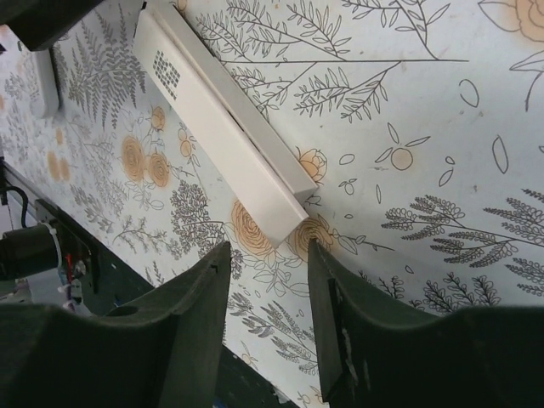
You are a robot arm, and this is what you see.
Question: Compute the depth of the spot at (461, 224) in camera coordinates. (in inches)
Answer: approx. 5.1 inches

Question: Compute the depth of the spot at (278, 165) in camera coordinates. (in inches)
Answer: approx. 6.3 inches

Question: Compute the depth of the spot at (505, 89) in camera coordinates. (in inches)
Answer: approx. 4.4 inches

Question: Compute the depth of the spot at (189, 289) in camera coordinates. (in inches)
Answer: approx. 3.6 inches

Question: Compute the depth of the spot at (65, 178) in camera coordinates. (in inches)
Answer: approx. 16.0 inches

